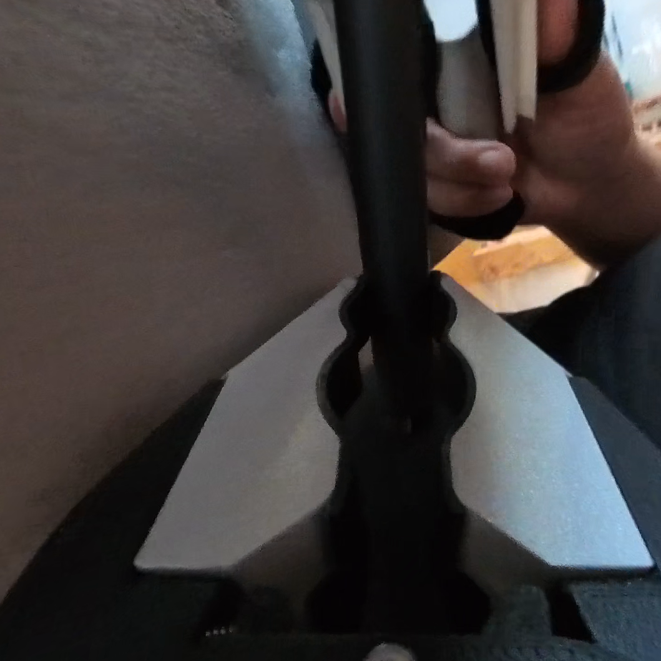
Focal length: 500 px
If I'm looking through this camera, how far away is the spot at (x=116, y=137)?
Options: 0.113 m | 0.221 m
Answer: 0.113 m
Estimate the camera's range to the spot at (x=23, y=162).
Options: 0.312 m | 0.175 m | 0.555 m | 0.098 m
Answer: 0.098 m
Judging from the image, how far is the spot at (x=361, y=299) from the spot at (x=253, y=166)?
Options: 0.280 m | 0.159 m | 0.090 m | 0.051 m
Answer: 0.051 m
Using depth, how far is the spot at (x=161, y=27) from the spot at (x=116, y=137)?
Options: 0.005 m | 0.018 m | 0.009 m | 0.035 m
Answer: 0.035 m
i need the depth for the spot at (x=161, y=27)
Options: 0.089 m | 0.128 m | 0.184 m | 0.265 m
Answer: 0.128 m
